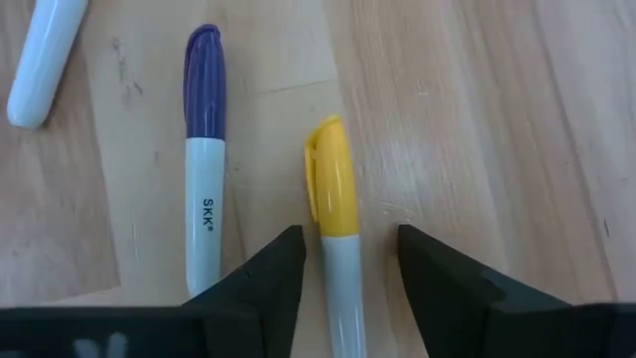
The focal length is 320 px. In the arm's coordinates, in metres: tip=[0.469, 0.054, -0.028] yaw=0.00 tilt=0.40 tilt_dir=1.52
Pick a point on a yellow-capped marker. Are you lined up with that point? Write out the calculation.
Yellow-capped marker: at (333, 215)
Spot straight below the gripper: (350, 236)
Offset right in the picture ≈ -0.007 m
Offset up in the picture ≈ 0.008 m
Picture right, in the arm's axes = (cos(yaw), sin(yaw)) = (cos(0.00), sin(0.00)) = (1.000, 0.000)
Picture up, in the arm's axes = (-sin(yaw), cos(yaw)) = (0.000, 1.000)
Move = offset right * picture right + offset up * picture up = -0.007 * (1.000, 0.000) + 0.008 * (0.000, 1.000) = (-0.007, 0.008) m
New position = tip + move = (0.469, 0.054) + (-0.007, 0.008) = (0.462, 0.062) m
Length of the move = sqrt((-0.007)^2 + 0.008^2) = 0.011 m
Lined up (within 0.02 m)? 0.011 < 0.02, so yes
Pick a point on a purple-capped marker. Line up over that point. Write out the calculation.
Purple-capped marker: at (204, 149)
Spot straight below the gripper: (350, 236)
Offset right in the picture ≈ -0.042 m
Offset up in the picture ≈ 0.026 m
Picture right, in the arm's axes = (cos(yaw), sin(yaw)) = (cos(0.00), sin(0.00)) = (1.000, 0.000)
Picture up, in the arm's axes = (-sin(yaw), cos(yaw)) = (0.000, 1.000)
Move = offset right * picture right + offset up * picture up = -0.042 * (1.000, 0.000) + 0.026 * (0.000, 1.000) = (-0.042, 0.026) m
New position = tip + move = (0.469, 0.054) + (-0.042, 0.026) = (0.427, 0.080) m
Length of the move = sqrt((-0.042)^2 + 0.026^2) = 0.049 m
Lined up already (within 0.02 m)? 0.049 >= 0.02, so no
